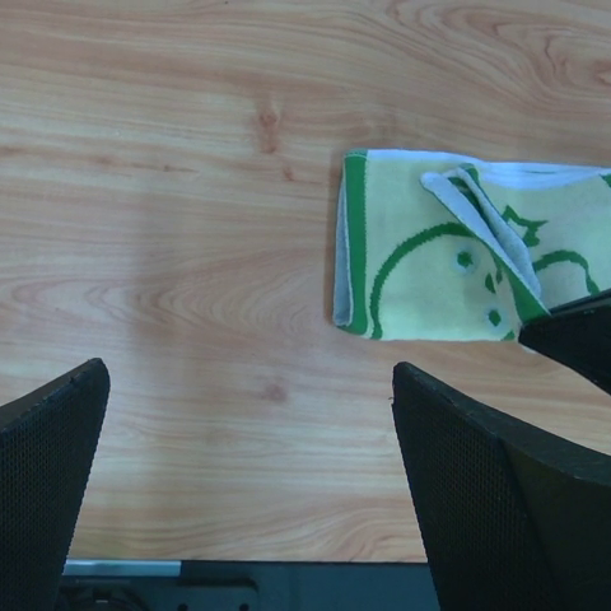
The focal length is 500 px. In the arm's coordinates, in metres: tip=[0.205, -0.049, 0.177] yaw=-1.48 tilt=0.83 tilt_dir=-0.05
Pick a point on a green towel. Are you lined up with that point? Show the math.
Green towel: at (457, 247)
Spot straight below the gripper: (212, 331)
Offset right in the image ≈ 0.163 m
Offset up in the image ≈ 0.054 m
Image right, in the arm's axes = (cos(yaw), sin(yaw)) = (cos(-1.48), sin(-1.48)) = (0.091, -0.996)
Image up, in the arm's axes = (-sin(yaw), cos(yaw)) = (0.996, 0.091)
Move = offset right × image right + offset up × image up = 0.163 × (0.091, -0.996) + 0.054 × (0.996, 0.091) = (0.069, -0.157) m
Target = tip + move = (0.205, -0.049) + (0.069, -0.157) = (0.274, -0.206) m
Length of the move = √(0.069² + (-0.157)²) = 0.171 m
Lined up (within 0.02 m)? 0.171 ≥ 0.02, so no
